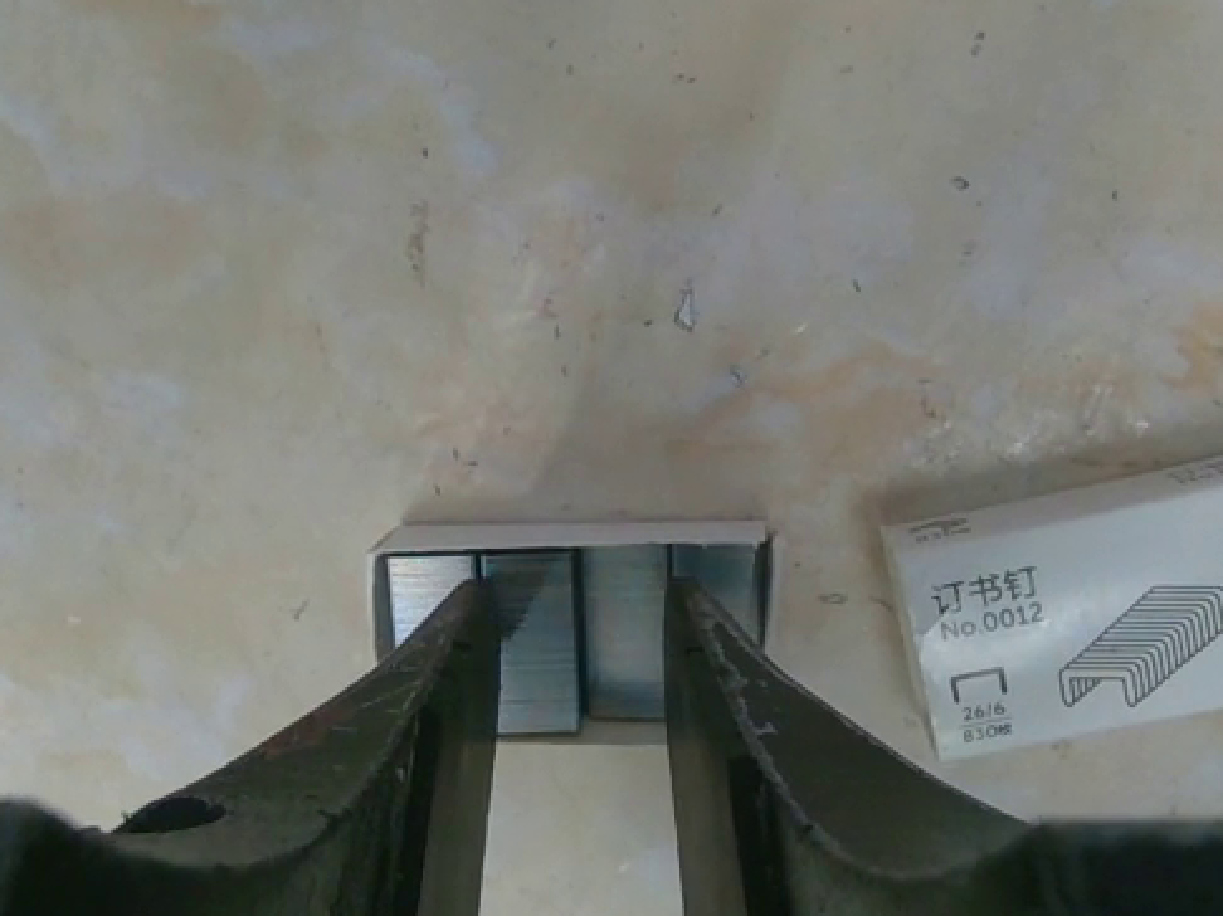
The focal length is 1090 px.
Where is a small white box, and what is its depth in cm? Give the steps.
Position in the image: (1131, 600)
Edges: (1101, 484), (1151, 718)
Size in the image = √((1151 - 1101)² + (718 - 484)²) = 239 px
Actual size ≈ 3.1 cm
Depth = focal length · actual size / size in the image = 1090 · 3.1 / 239 = 14.1 cm
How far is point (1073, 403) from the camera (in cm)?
15.0
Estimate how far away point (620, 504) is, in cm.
16.0
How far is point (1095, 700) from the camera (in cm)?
14.1
